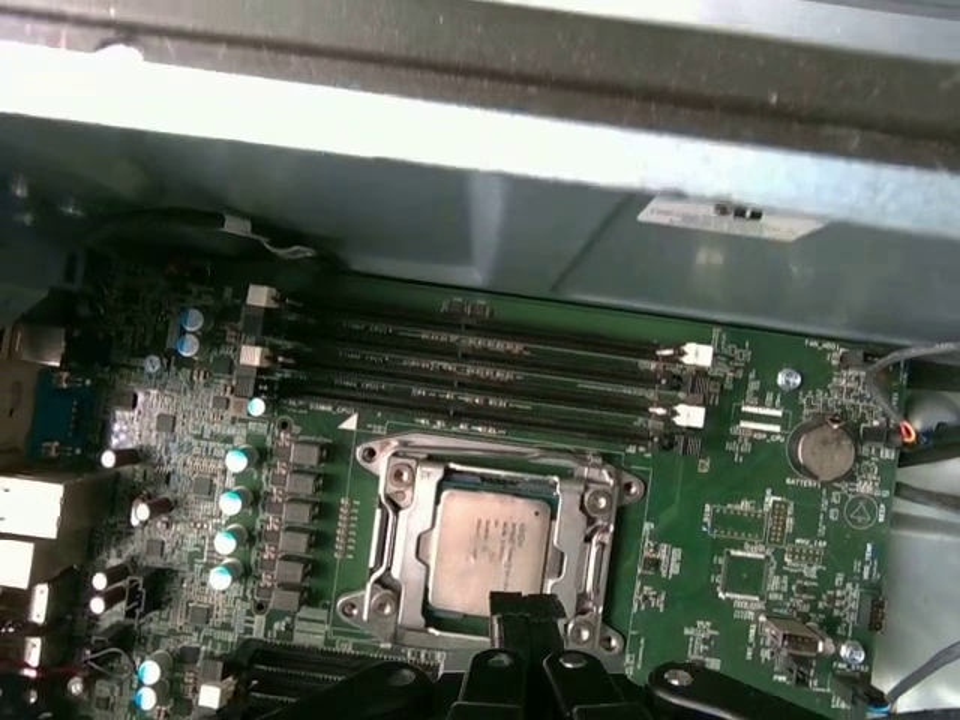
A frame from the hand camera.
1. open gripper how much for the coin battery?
23 millimeters
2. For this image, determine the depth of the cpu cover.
205 millimeters
